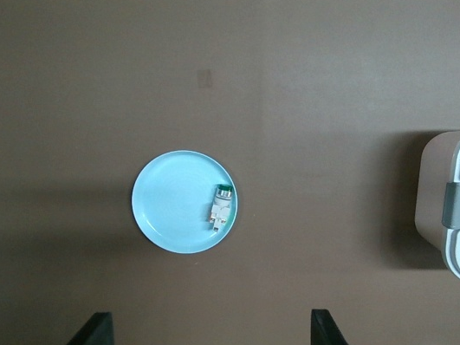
gripper to the light blue plate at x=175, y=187: go left or go right? Format: JSON
Answer:
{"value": "left"}
Give me the depth of the light blue plate. Answer in inches. Format: JSON
Answer:
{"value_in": 23.6}
